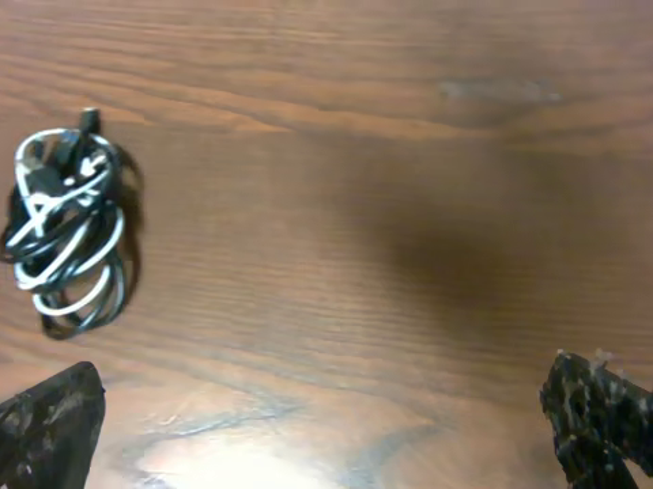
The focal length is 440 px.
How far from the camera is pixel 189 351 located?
0.904 feet

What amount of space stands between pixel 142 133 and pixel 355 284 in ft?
0.63

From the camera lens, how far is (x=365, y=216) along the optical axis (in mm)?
292

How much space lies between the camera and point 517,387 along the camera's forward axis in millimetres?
257

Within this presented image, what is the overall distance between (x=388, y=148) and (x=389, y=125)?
0.02 meters

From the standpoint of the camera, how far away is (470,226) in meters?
0.28

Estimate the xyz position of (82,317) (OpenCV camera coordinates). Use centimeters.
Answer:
(-16.2, 4.8, 28.6)

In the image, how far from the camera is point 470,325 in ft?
0.88

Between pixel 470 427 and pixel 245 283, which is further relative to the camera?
pixel 245 283

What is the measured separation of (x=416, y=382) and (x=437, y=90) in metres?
0.20

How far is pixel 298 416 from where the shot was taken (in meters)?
0.26

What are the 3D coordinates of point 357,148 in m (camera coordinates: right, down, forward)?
(0.021, -0.066, 0.306)

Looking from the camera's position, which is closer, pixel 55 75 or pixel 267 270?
pixel 267 270

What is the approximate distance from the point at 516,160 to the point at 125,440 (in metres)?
0.30

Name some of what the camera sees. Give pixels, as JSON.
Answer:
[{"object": "cables", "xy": [67, 232]}]

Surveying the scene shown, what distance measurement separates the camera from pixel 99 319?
0.28 metres

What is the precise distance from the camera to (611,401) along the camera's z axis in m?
0.08

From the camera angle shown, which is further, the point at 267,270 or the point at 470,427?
the point at 267,270
